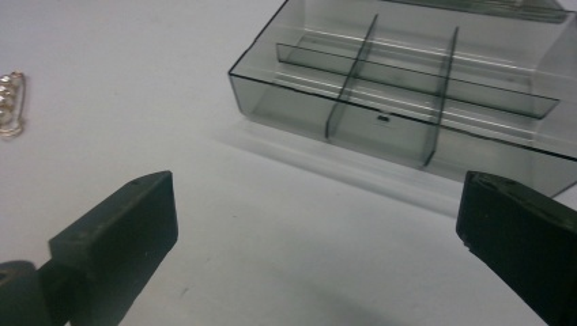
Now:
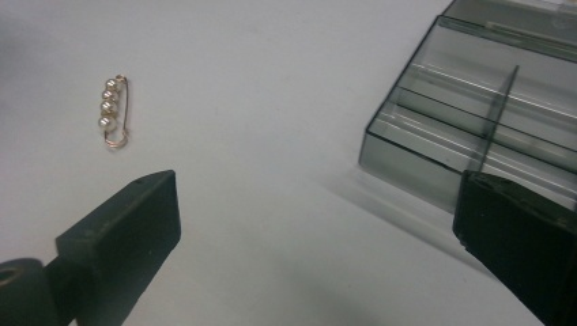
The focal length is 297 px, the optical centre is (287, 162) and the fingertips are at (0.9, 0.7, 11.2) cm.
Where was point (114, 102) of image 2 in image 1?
[9, 96]
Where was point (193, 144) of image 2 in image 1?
[90, 124]
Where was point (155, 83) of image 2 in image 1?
[54, 75]
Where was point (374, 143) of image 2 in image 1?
[244, 85]
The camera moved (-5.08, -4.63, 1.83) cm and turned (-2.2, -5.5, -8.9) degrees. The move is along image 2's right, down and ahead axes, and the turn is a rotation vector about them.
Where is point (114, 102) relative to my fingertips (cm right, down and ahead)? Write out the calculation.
In image 1: (9, 96)
Lens distortion: small
With the camera's turn undone = (9, 96) rotated by (2.2, 5.5, 8.9) degrees = (68, 52)
Shift in y = 52 - 102 = -50 px
Pixels from centre = 52 - 162 = -110 px
Depth = (focal length * move down - pixels from centre * move ahead) / shift = (297 * (-4.63) - (-110) * 1.83) / (-50) = (-1375.11 - (-201.3)) / (-50) = -1173.81 / (-50) = 23.5 cm
Right of the camera ~ -13.9 cm
Down from the camera ~ -4.8 cm
From the fingertips = (right, down, depth) - fingertips = (-13.9, -4.8, 23.5) - (0.9, 0.7, 11.2) = (-14.8, -5.5, 12.3) cm
If I closed now, would that point be between the fingertips? no
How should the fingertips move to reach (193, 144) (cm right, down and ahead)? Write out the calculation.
In image 1: (90, 124)
Lens distortion: small
With the camera's turn undone = (90, 124) rotated by (2.2, 5.5, 8.9) degrees = (136, 88)
Shift in x = 136 - 193 = -57 px
Pixels from centre = 136 - 287 = -151 px
Depth = (focal length * move right - pixels from centre * move ahead) / shift = (297 * (-5.08) - (-151) * 1.83) / (-57) = (-1508.76 - (-276.33)) / (-57) = -1232.43 / (-57) = 21.6 cm
Right of the camera = (x - centre x) * depth / focal length = (193 - 287) * 21.6 / 297 = -6.8 cm
Down from the camera = (y - centre y) * depth / focal length = (144 - 162) * 21.6 / 297 = -1.3 cm
From the fingertips = (right, down, depth) - fingertips = (-6.8, -1.3, 21.6) - (0.9, 0.7, 11.2) = (-7.7, -2.0, 10.4) cm
If I closed now, would that point be between the fingertips? no
